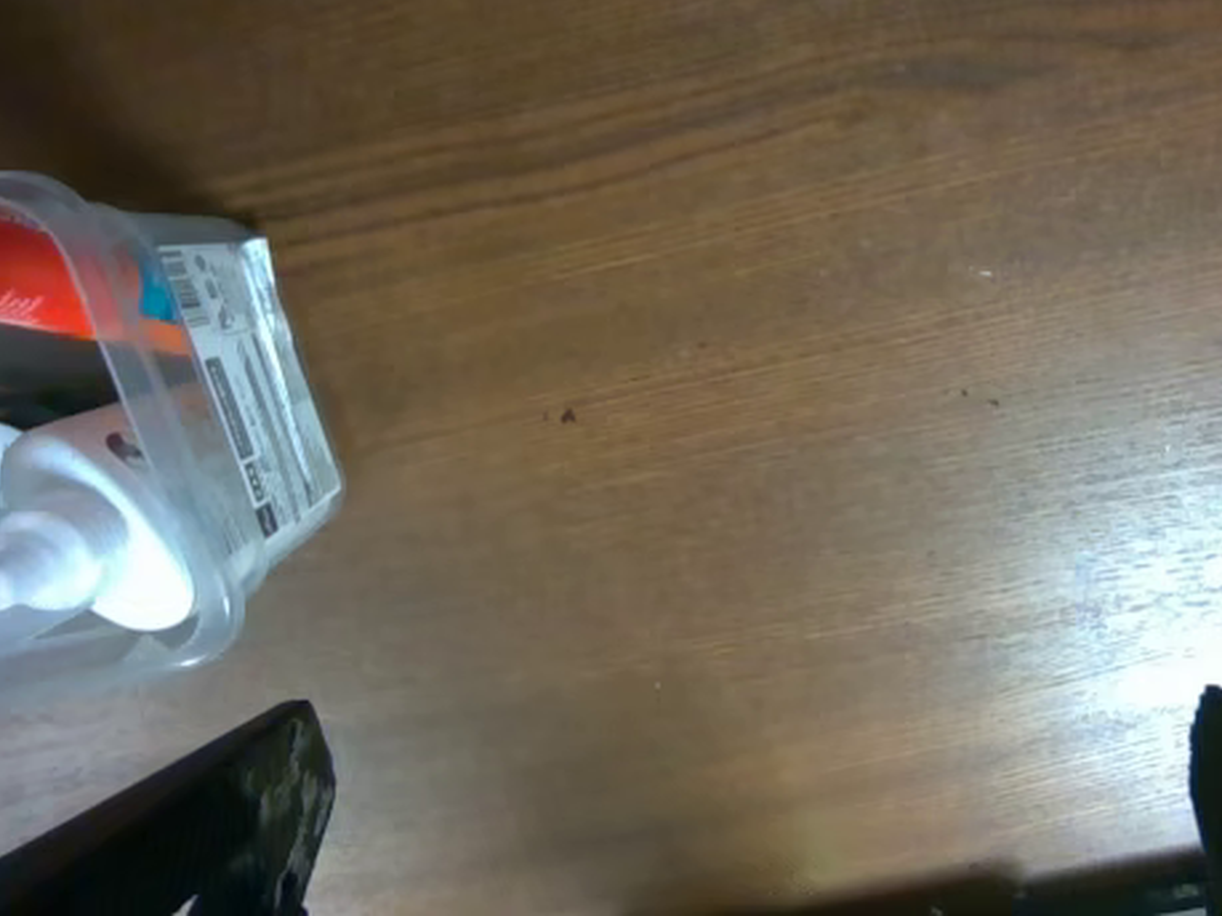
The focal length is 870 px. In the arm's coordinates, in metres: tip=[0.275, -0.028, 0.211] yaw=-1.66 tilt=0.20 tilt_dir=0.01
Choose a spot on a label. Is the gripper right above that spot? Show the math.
Label: pixel (216, 272)
Spot straight below the gripper: (742, 389)
Error right in the picture ≈ -0.163 m
Error up in the picture ≈ 0.042 m
Picture right, in the arm's axes = (cos(yaw), sin(yaw)) = (cos(-1.66), sin(-1.66)) = (-0.089, -0.996)
Picture up, in the arm's axes = (-sin(yaw), cos(yaw)) = (0.996, -0.089)
Move = error right · picture right + error up · picture up = -0.163 · (-0.089, -0.996) + 0.042 · (0.996, -0.089) = (0.056, 0.159) m
Target = tip + move = (0.275, -0.028) + (0.056, 0.159) = (0.331, 0.131) m
Distance to move = √(0.056² + 0.159²) = 0.169 m
Lined up (within 0.02 m)? 0.169 ≥ 0.02, so no
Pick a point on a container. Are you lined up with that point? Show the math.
Container: pixel (193, 352)
Spot straight below the gripper: (742, 389)
Error right in the picture ≈ -0.154 m
Error up in the picture ≈ 0.021 m
Picture right, in the arm's axes = (cos(yaw), sin(yaw)) = (cos(-1.66), sin(-1.66)) = (-0.089, -0.996)
Picture up, in the arm's axes = (-sin(yaw), cos(yaw)) = (0.996, -0.089)
Move = error right · picture right + error up · picture up = -0.154 · (-0.089, -0.996) + 0.021 · (0.996, -0.089) = (0.035, 0.152) m
Target = tip + move = (0.275, -0.028) + (0.035, 0.152) = (0.310, 0.124) m
Distance to move = √(0.035² + 0.152²) = 0.156 m
Lined up (within 0.02 m)? 0.156 ≥ 0.02, so no
